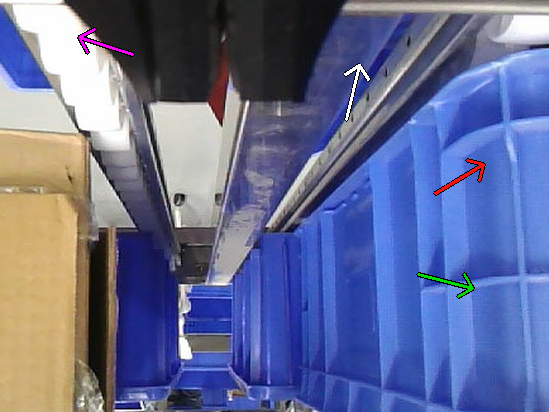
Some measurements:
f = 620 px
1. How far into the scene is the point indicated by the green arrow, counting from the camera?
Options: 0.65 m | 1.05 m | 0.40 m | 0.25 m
0.25 m
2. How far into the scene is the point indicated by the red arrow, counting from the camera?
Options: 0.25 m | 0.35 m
0.25 m
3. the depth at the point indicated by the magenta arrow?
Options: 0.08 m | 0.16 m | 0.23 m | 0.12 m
0.23 m
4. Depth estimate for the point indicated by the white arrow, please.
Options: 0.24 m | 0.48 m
0.24 m
